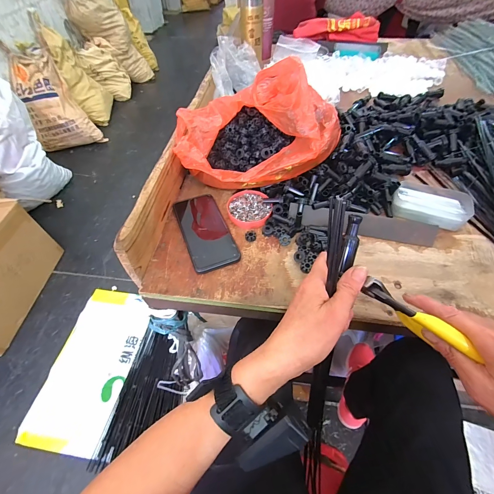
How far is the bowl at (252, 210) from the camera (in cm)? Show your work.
Opposite edges: (226, 207), (272, 207)
Actual span ≈ 8.4 cm
Span in pixels = 272 − 226 = 46 px
Focal length ≈ 260 px
Depth = focal length × actual span / span in pixels = 260 × 8.4 / 46 = 47.5 cm
